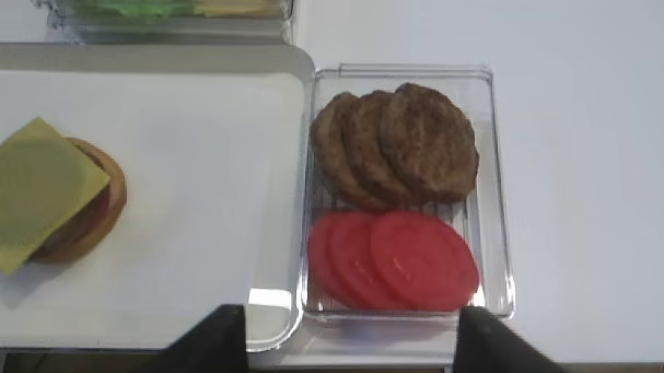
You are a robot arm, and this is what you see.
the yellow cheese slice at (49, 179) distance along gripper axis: 0.25 meters
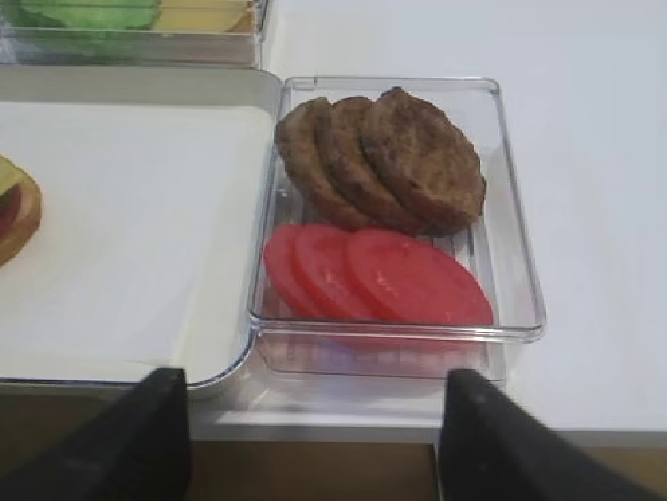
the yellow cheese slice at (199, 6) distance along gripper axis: 0.41 meters
